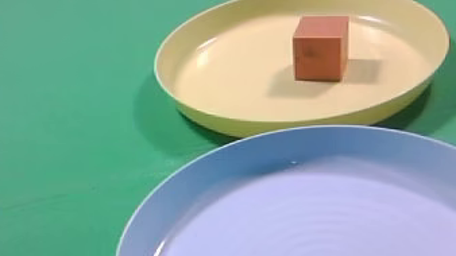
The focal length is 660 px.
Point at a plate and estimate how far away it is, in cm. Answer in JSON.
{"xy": [217, 70], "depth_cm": 49.3}
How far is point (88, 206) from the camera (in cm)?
39.6
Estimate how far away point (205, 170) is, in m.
0.368
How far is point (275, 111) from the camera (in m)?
0.445
